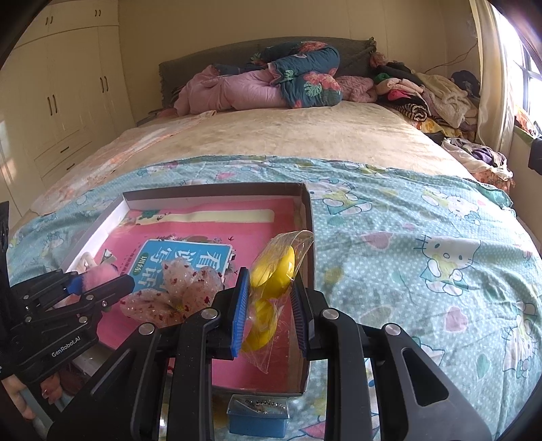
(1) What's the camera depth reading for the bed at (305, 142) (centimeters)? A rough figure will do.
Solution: around 49 cm
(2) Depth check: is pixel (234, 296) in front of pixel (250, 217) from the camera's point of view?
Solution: yep
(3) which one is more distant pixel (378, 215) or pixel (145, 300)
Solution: pixel (378, 215)
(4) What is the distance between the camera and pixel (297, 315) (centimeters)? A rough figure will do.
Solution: around 8 cm
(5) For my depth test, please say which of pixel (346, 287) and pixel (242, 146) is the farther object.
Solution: pixel (242, 146)
